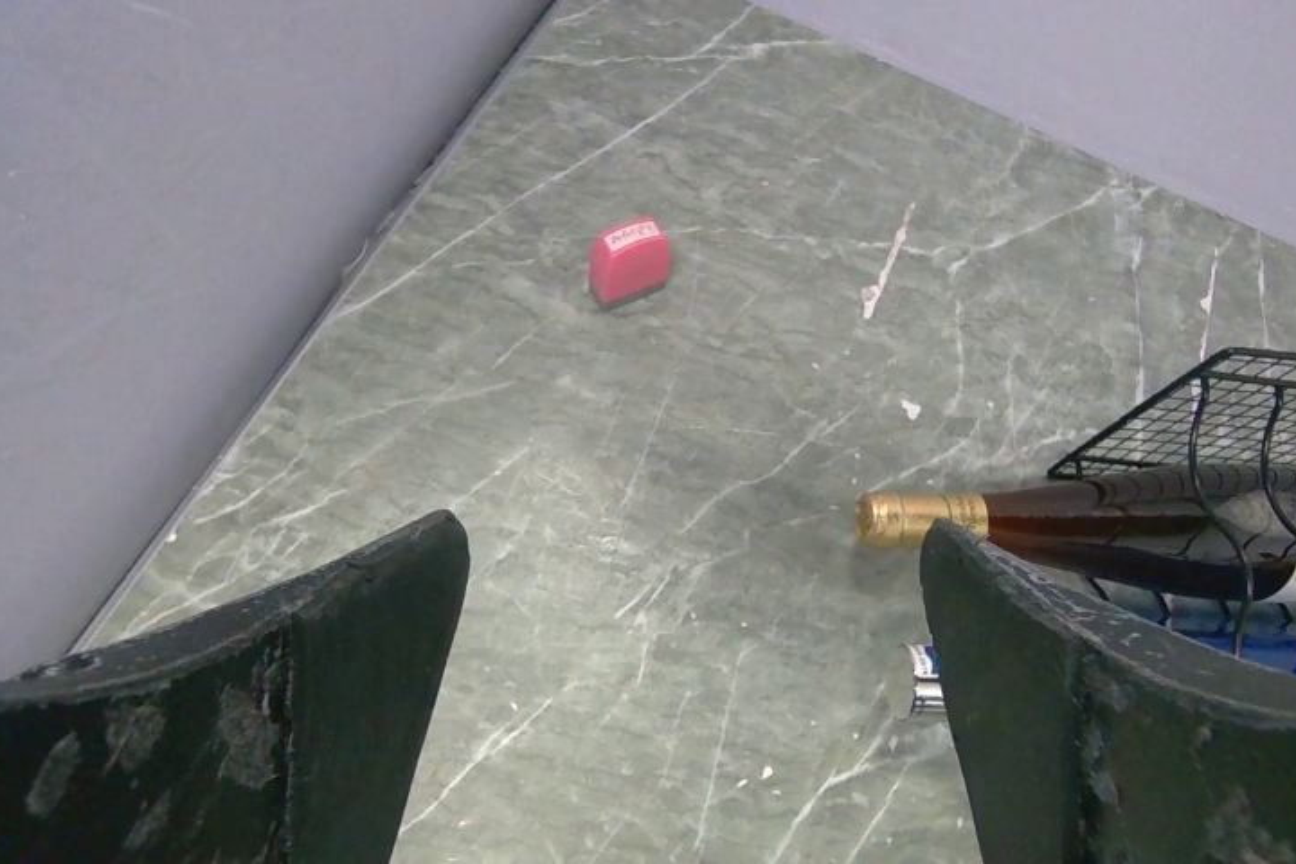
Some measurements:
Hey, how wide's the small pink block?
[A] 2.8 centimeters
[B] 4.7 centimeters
[B]
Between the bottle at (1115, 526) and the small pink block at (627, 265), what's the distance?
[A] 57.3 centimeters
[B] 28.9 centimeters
[B]
